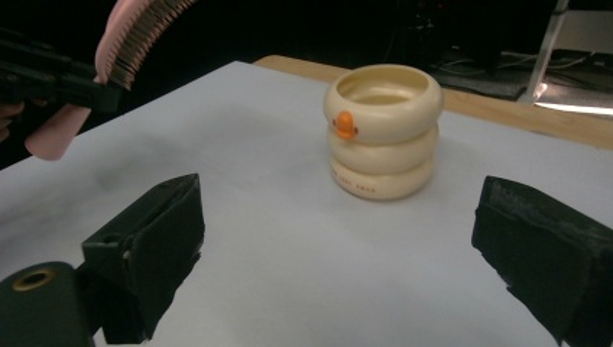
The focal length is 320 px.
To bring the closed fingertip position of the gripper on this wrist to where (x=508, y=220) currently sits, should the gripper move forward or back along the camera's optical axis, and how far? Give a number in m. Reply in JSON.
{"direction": "back", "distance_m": 0.036}

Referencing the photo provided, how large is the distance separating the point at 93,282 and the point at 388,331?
0.195 metres

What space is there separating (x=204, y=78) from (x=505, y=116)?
0.510 m

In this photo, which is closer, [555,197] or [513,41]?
[555,197]

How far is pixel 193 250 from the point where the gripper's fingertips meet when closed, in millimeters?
51

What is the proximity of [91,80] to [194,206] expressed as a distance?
0.268 meters

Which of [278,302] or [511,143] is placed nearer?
[278,302]

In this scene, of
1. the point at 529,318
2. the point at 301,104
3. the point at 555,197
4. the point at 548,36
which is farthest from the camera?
the point at 548,36

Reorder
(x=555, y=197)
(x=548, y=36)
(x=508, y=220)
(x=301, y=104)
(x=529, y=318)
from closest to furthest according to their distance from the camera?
(x=508, y=220) < (x=529, y=318) < (x=555, y=197) < (x=301, y=104) < (x=548, y=36)

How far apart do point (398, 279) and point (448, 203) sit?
0.310 feet

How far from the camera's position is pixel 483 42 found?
5.172 ft

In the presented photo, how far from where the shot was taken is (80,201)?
14.40 inches

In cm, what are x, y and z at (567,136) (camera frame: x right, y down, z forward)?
(30.6, -4.3, 36.4)

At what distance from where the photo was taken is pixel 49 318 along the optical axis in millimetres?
49

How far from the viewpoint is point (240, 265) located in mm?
265

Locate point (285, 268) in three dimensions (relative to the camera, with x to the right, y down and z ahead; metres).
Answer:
(-0.017, 0.078, 0.258)

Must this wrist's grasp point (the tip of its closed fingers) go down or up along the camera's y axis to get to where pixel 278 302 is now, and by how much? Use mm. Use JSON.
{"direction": "down", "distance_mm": 91}

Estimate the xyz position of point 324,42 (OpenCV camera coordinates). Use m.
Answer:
(0.096, -0.671, 1.614)

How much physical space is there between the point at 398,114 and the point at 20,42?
32.1 centimetres

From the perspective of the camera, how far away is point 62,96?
25.3 cm

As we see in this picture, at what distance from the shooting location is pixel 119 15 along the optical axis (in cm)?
23.8

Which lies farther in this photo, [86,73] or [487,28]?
[487,28]

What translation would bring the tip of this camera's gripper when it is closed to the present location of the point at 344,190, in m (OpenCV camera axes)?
(0.030, 0.011, 0.205)

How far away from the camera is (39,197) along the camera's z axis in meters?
0.385

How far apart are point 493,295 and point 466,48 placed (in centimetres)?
195.4

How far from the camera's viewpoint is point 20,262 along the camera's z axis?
306 mm

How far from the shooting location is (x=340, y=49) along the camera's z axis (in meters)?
1.597
